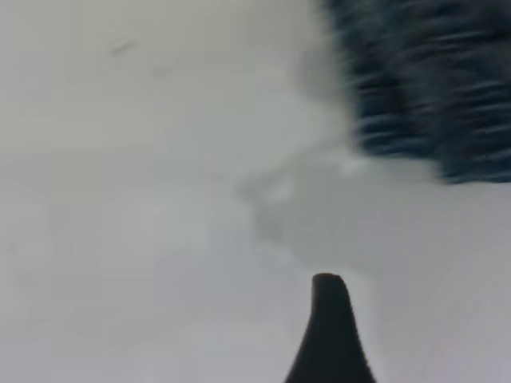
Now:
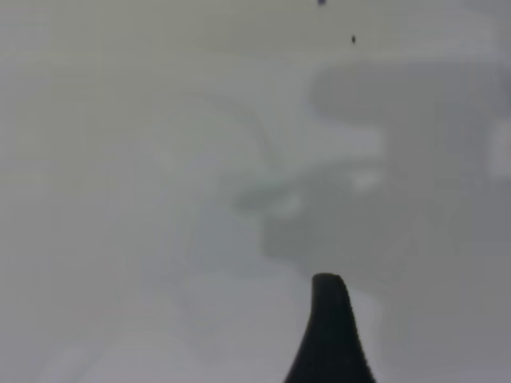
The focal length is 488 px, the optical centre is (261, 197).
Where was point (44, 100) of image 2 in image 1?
out of view
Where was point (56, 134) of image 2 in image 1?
out of view
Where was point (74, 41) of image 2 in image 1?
out of view
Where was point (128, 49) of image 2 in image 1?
out of view
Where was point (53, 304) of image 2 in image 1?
out of view
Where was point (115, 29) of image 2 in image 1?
out of view
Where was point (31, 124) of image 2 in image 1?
out of view
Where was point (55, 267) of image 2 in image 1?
out of view
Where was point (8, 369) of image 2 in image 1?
out of view
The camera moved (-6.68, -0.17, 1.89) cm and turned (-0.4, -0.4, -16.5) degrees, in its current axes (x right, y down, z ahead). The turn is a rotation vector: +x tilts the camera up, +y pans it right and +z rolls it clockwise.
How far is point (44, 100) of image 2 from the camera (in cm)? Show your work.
Match in image 1: out of view, so can't triangulate
Depth ≈ 25.5 cm
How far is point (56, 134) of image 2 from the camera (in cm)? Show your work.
Match in image 1: out of view, so can't triangulate
Depth ≈ 25.2 cm
